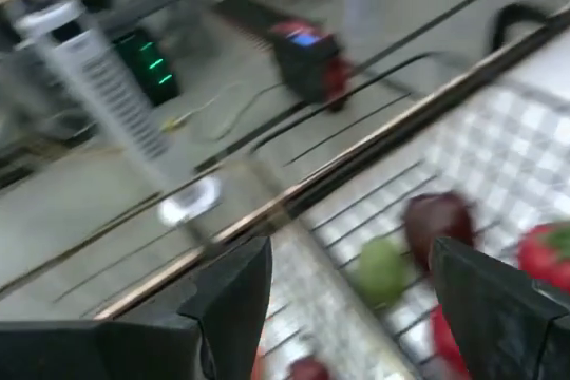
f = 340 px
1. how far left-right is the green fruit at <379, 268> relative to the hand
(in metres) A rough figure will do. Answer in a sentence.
Laterally, the green fruit at <379, 268> lies away from the gripper tips by 0.04 metres right.
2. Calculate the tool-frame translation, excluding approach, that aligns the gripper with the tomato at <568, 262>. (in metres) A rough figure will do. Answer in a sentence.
To center the tomato at <568, 262> on the tool axis, the gripper moves 0.17 metres right and 0.07 metres down.
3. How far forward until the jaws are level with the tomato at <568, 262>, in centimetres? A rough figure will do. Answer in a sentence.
Along the gripper's pointing direction, the tomato at <568, 262> lies ahead of the fingertips by 12 centimetres.
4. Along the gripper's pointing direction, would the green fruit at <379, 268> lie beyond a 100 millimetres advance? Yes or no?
yes
